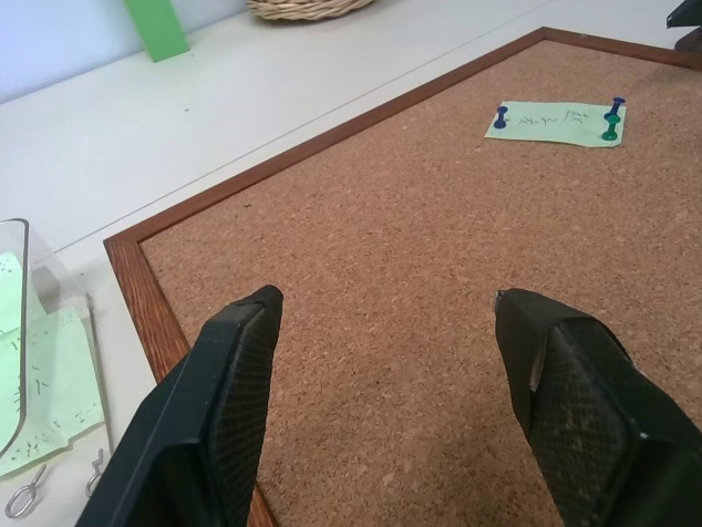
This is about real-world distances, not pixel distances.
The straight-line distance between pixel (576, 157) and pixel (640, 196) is 4.4 cm.
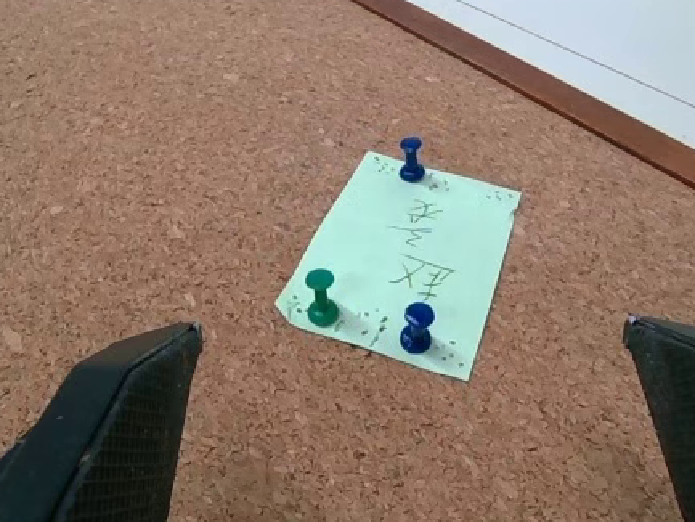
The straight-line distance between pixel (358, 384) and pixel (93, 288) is 7.1 cm.
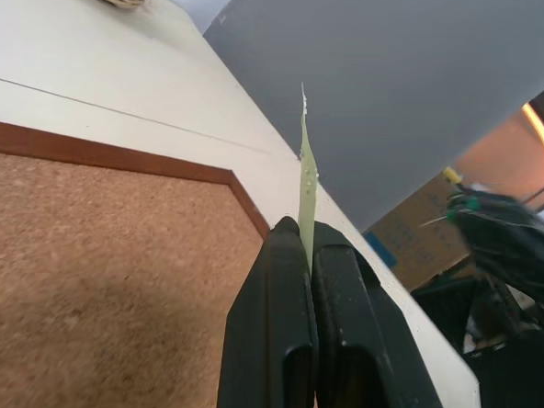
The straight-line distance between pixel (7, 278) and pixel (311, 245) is 10.9 cm.
